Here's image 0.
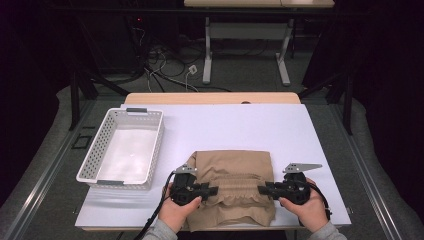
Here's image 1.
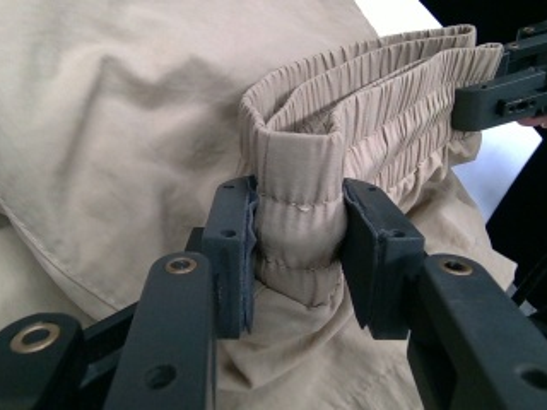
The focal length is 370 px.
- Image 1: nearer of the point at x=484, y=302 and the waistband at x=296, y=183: The point at x=484, y=302.
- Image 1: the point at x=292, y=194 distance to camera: 93 mm.
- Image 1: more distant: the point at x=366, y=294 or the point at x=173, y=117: The point at x=173, y=117.
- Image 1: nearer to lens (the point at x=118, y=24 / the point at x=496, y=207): The point at x=118, y=24.
